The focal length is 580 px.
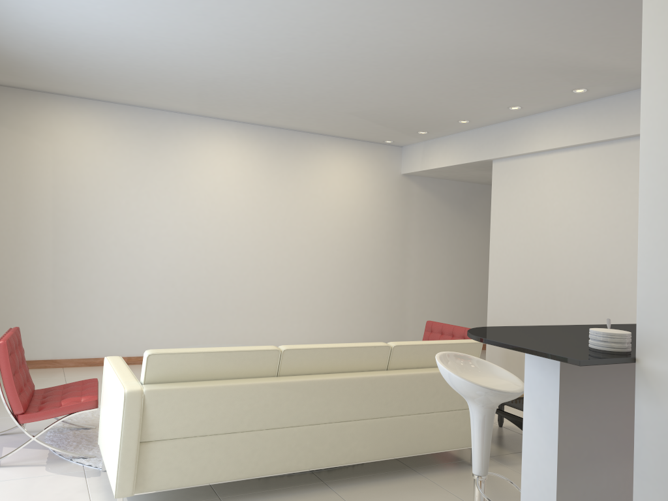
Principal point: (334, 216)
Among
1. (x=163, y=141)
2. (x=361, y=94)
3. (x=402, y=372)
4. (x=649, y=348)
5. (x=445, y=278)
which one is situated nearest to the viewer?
(x=649, y=348)

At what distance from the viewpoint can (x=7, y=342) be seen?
3.84 m

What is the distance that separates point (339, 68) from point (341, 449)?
10.8 ft

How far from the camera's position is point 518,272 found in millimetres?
6788

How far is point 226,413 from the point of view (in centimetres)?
326

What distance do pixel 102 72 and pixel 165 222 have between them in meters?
2.13

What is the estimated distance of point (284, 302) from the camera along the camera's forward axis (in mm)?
8023

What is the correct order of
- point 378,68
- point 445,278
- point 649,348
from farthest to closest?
point 445,278 > point 378,68 > point 649,348

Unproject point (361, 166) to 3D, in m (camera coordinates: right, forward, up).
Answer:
(0.42, 8.66, 0.76)

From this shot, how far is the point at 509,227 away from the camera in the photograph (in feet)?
22.8

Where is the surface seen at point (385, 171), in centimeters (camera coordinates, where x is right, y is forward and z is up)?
(78, 885, 69)

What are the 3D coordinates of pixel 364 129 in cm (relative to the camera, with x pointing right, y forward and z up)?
(41, 790, 119)

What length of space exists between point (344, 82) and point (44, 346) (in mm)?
4548

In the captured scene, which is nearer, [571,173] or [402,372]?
[402,372]

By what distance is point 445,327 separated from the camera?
6.02 m

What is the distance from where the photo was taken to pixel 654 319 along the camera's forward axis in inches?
74.0

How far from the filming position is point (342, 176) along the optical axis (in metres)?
8.51

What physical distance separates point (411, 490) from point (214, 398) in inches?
58.2

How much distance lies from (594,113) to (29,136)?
20.4 feet

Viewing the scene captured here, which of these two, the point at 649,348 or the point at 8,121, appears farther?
the point at 8,121

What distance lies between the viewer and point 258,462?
341 centimetres

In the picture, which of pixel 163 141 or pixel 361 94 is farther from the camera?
pixel 163 141

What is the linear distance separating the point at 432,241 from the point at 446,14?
219 inches
